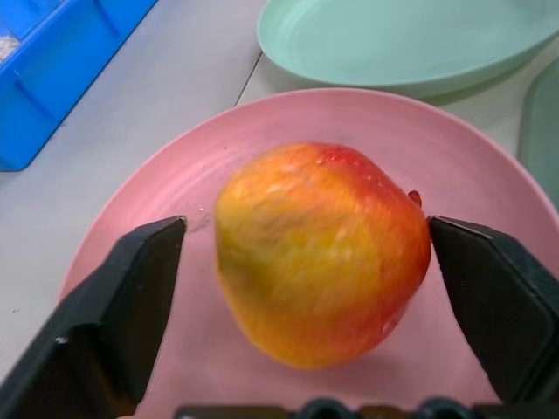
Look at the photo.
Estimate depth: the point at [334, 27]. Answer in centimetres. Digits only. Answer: 25.1
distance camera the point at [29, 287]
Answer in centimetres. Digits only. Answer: 19.8
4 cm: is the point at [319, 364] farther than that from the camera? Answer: Yes.
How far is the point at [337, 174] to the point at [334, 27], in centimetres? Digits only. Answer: 20.4
